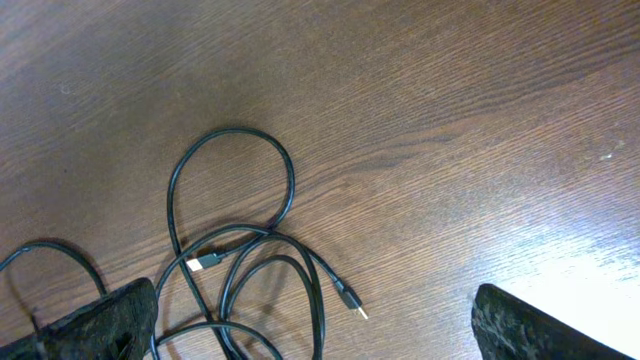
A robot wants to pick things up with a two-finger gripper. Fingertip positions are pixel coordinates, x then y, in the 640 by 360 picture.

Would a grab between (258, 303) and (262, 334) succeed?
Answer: No

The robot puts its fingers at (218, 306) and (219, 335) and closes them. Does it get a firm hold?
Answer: Yes

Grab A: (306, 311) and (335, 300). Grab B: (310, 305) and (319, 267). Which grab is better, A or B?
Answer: A

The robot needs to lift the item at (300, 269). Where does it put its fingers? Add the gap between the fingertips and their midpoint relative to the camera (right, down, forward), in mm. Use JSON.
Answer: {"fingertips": [[293, 277], [327, 248]], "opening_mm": 40, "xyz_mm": [-6, 71, 276]}

